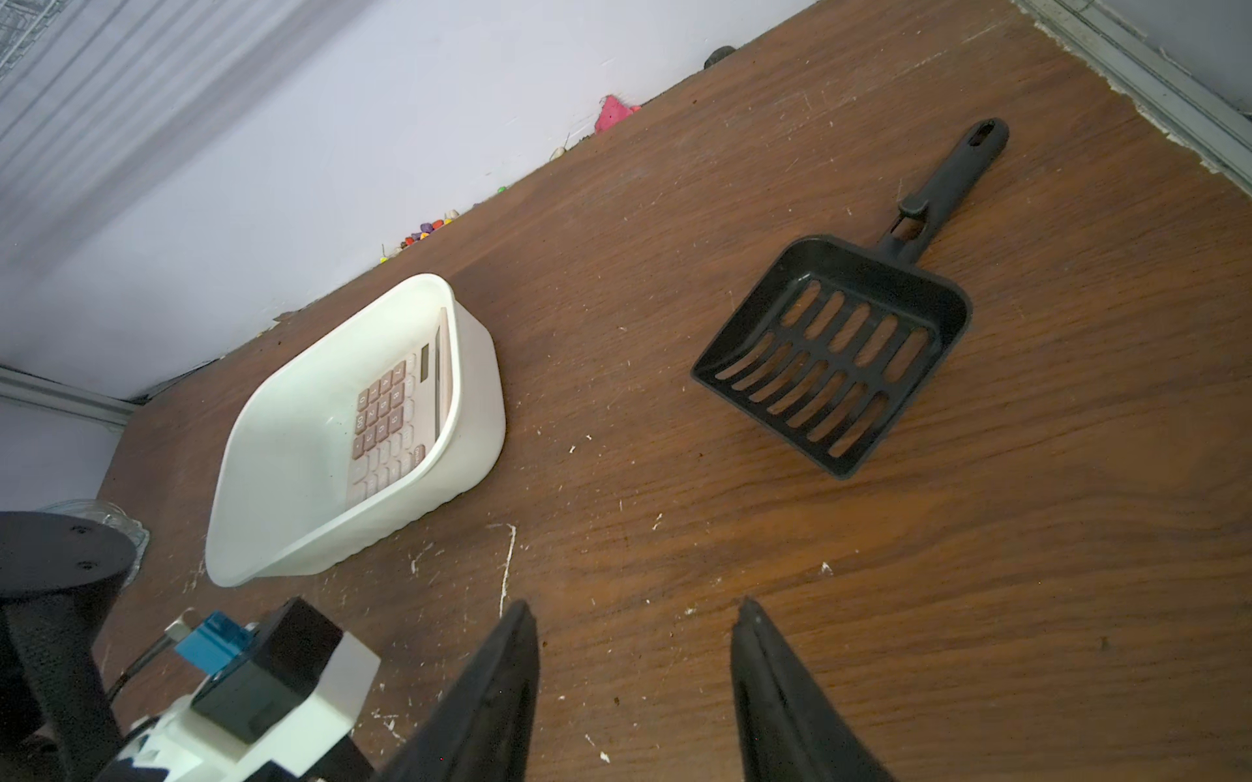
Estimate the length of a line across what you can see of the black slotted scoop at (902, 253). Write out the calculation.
Real size: about 21.9 cm
Endpoints: (768, 427), (1004, 123)
Size in pixels = sqrt((1004 - 768)^2 + (427 - 123)^2) = 385 px
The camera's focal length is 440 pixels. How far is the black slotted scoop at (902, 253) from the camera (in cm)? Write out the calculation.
Distance = focal length * real size / size in pixels = 440 * 21.9 / 385 = 25.0 cm
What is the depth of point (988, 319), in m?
0.229
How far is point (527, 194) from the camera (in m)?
0.445
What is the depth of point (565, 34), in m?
0.382
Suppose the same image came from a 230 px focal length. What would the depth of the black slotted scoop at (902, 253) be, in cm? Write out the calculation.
Distance = focal length * real size / size in pixels = 230 * 21.9 / 385 = 13.1 cm
